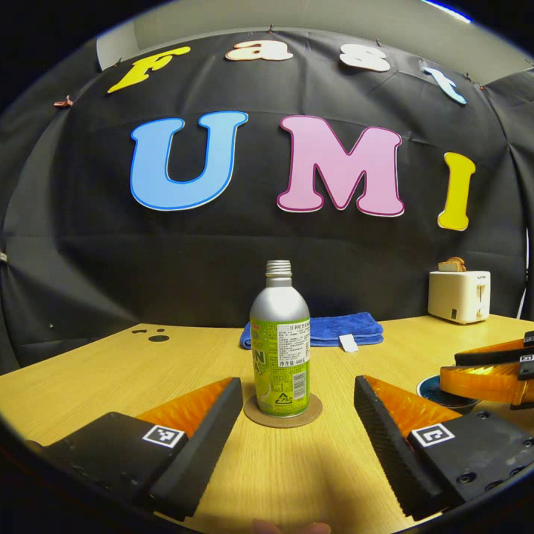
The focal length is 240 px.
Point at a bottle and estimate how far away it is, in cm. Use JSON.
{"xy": [279, 317], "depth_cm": 22.2}
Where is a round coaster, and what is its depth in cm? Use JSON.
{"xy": [270, 421], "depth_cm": 21.5}
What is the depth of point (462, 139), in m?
0.59
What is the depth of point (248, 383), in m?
0.32
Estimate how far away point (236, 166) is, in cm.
51.2
